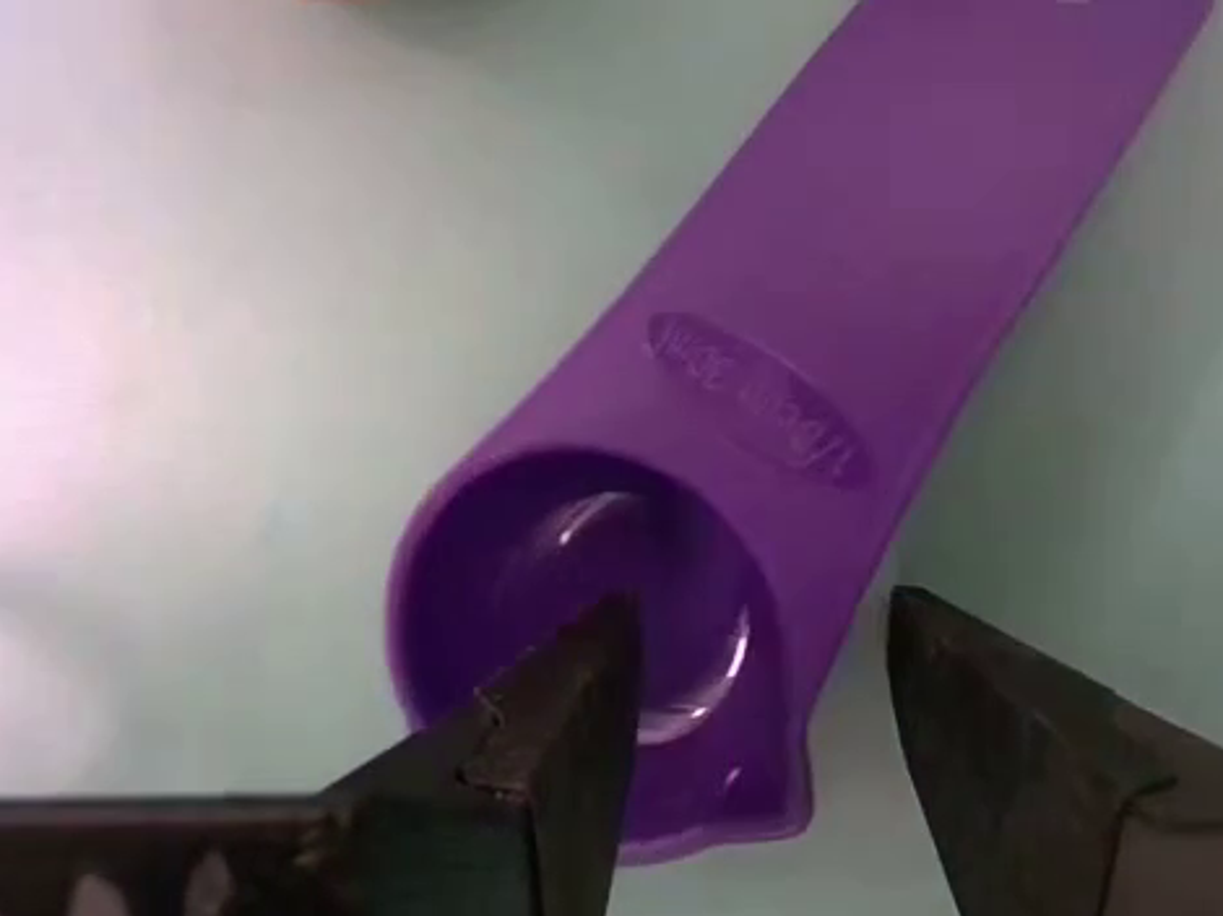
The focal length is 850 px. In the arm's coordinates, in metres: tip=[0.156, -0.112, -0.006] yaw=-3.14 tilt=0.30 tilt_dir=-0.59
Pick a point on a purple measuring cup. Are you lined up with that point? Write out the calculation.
Purple measuring cup: pixel (709, 443)
Where the gripper would land: (772, 614)
Gap right in the image ≈ -0.006 m
Gap up in the image ≈ 0.024 m
Image right, in the arm's axes = (cos(yaw), sin(yaw)) = (cos(-3.14), sin(-3.14)) = (-1.000, -0.002)
Image up, in the arm's axes = (-sin(yaw), cos(yaw)) = (0.002, -1.000)
Move = gap right × image right + gap up × image up = -0.006 × (-1.000, -0.002) + 0.024 × (0.002, -1.000) = (0.006, -0.024) m
Target = tip + move = (0.156, -0.112) + (0.006, -0.024) = (0.162, -0.136) m
Length of the move = √(0.006² + (-0.024)²) = 0.025 m
Lined up (within 0.02 m)? 0.025 ≥ 0.02, so no
